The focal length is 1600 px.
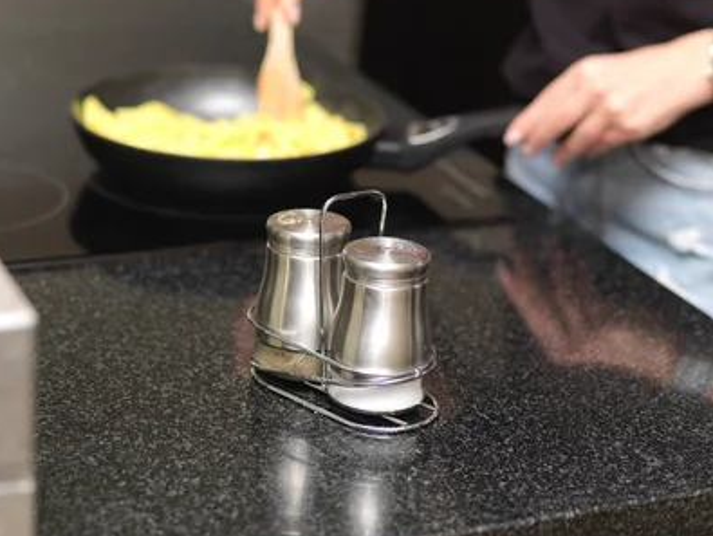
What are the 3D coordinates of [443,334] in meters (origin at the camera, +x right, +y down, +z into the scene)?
(0.07, 0.05, 1.20)

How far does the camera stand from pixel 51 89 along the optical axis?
1.74 meters

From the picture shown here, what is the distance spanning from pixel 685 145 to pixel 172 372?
0.60 metres

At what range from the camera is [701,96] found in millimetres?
1345

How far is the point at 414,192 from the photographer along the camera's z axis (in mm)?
1518

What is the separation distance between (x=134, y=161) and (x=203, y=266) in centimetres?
12

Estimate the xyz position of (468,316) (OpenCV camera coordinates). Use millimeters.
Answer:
(87, 38, 1238)

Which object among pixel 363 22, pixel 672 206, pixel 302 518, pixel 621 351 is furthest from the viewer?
pixel 363 22

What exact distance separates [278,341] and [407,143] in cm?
45

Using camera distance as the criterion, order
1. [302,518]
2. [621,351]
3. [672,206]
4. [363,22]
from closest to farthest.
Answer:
1. [302,518]
2. [621,351]
3. [672,206]
4. [363,22]

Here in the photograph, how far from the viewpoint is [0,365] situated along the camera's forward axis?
729 millimetres

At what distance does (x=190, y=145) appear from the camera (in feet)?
4.60

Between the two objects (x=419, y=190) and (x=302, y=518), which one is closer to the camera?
(x=302, y=518)

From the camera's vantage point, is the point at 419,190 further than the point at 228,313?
Yes

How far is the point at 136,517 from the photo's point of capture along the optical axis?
0.92 meters

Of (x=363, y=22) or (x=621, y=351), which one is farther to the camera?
(x=363, y=22)

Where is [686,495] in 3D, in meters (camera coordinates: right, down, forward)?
(0.20, 0.14, 0.97)

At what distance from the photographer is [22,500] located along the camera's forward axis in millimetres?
770

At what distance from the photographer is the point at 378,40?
9.51 feet

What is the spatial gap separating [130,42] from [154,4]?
170 millimetres

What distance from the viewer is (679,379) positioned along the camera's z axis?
1.14 meters

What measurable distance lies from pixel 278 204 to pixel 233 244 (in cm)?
7

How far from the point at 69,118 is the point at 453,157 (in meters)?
0.40
